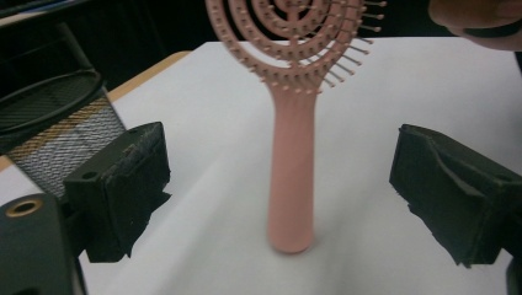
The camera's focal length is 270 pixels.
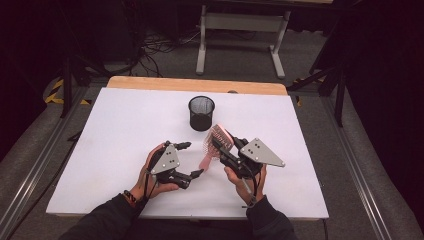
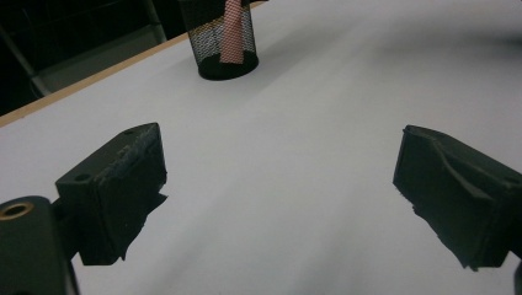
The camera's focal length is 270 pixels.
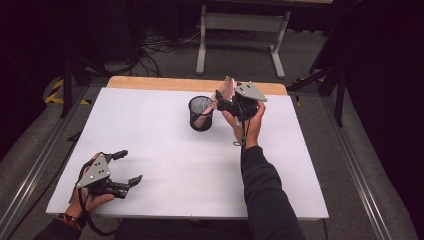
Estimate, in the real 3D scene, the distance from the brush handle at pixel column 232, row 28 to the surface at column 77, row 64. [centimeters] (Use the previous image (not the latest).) Approximately 159.1 centimetres
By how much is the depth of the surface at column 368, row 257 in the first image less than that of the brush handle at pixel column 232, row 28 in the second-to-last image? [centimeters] 14.4 centimetres
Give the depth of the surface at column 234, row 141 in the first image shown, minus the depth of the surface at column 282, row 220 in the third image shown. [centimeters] 11.0 centimetres
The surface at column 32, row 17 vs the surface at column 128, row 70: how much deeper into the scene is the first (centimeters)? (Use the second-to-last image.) Approximately 90.9 centimetres
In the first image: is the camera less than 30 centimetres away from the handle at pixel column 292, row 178 Yep
